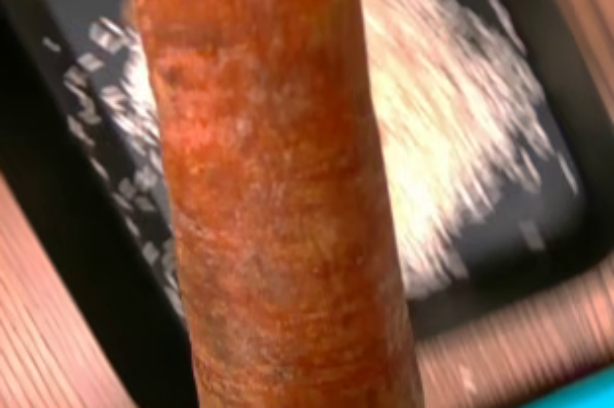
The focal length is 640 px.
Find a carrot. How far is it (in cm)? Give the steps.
Location: (281, 249)
Edges: (176, 263), (391, 229)
Span in pixels = √((391 − 176)² + (263 − 229)²) = 218 px
True span ≈ 2.5 cm
Distance from the camera = focal length × true span / span in pixels = 640 × 2.5 / 218 = 7.3 cm
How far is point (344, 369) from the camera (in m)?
0.070
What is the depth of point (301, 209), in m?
0.067
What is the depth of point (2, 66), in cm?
24.7
